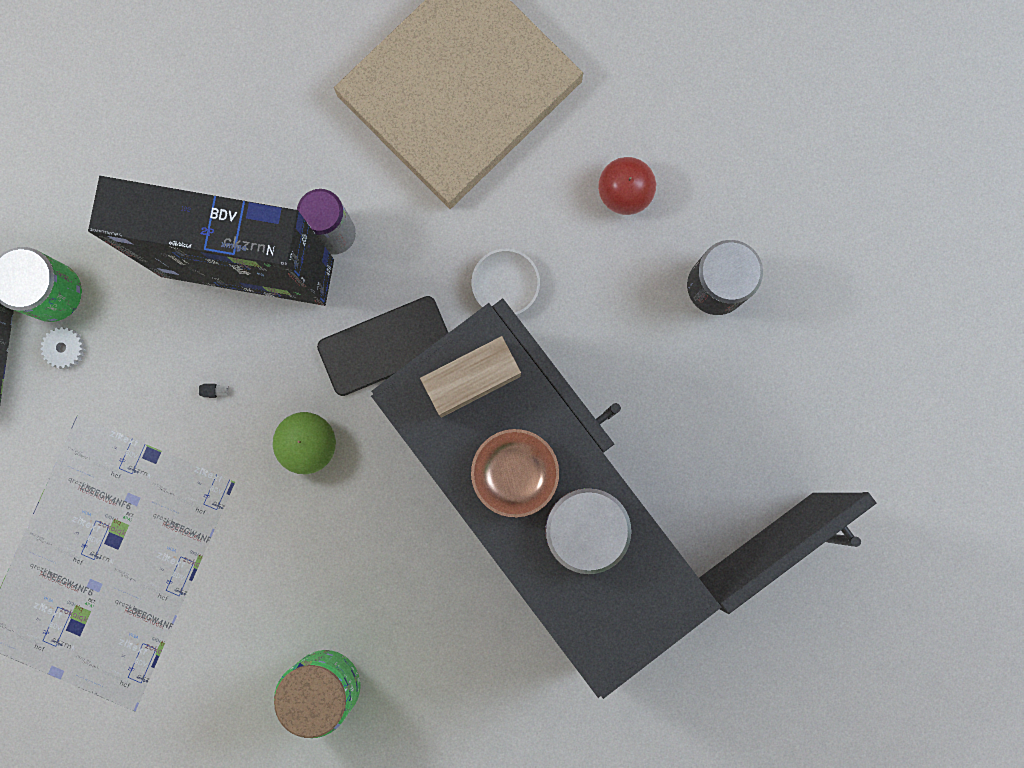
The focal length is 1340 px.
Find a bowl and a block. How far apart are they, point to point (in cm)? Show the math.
Bowl: pixel (506, 279), depth ≈ 164.7 cm
Block: pixel (471, 377), depth ≈ 133.5 cm
Offset across the image ≈ 12.6 cm
Depth offset = 164.7 - 133.5 = 31.2 cm
Straight-line distance = √(offset across the image² + depth offset²) = √(12.6² + 31.2²) = 33.6 cm
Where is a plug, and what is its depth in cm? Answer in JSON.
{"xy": [213, 390], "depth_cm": 162.6}
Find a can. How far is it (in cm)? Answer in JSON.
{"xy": [328, 219], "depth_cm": 152.0}
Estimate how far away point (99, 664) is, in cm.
161.1
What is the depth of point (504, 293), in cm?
164.5
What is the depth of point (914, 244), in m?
1.656
